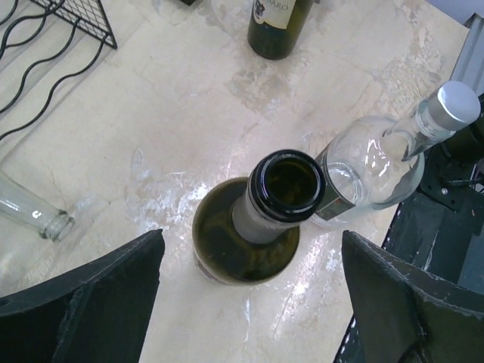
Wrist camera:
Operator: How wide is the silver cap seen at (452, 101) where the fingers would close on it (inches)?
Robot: About 1.3in across.
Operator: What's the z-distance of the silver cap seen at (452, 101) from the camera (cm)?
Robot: It's 21.6cm away.
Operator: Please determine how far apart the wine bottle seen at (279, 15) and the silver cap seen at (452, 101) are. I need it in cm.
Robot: Roughly 26.8cm in a straight line.
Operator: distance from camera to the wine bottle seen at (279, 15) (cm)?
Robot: Maybe 40.4cm.
